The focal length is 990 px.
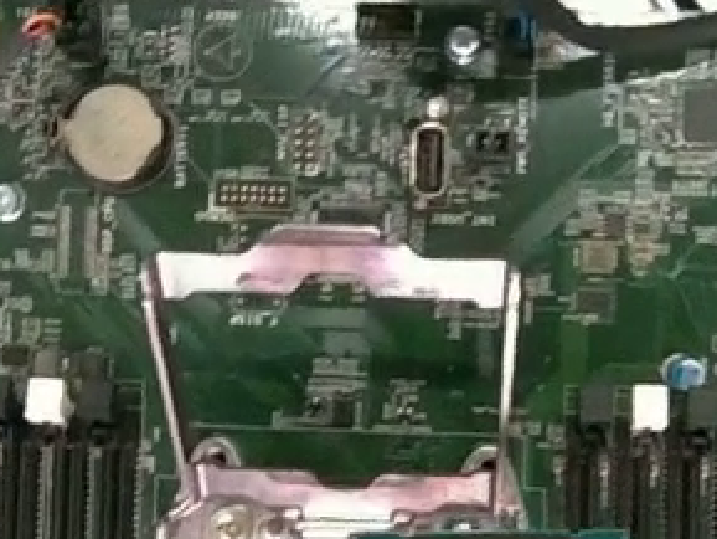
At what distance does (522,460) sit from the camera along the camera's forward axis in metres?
0.199

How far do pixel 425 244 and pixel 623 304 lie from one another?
1.68 inches

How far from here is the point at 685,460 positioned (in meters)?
0.190

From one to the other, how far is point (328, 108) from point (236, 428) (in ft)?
0.227

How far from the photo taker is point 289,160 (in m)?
0.208

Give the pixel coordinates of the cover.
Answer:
(331, 259)

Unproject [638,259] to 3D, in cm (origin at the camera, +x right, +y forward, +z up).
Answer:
(5.8, 19.8, 0.2)

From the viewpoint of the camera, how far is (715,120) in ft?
0.657

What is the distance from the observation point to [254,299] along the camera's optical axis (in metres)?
0.206

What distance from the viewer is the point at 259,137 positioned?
0.685 feet

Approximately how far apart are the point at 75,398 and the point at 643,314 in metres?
0.116

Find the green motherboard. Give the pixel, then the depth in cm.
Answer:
(710, 180), 20.0 cm

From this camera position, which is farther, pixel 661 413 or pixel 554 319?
pixel 554 319

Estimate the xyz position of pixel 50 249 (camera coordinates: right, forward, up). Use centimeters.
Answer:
(-6.4, 21.1, 0.4)

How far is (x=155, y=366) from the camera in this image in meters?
0.210

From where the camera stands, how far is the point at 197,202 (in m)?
0.209

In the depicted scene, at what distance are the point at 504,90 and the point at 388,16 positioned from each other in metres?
0.029
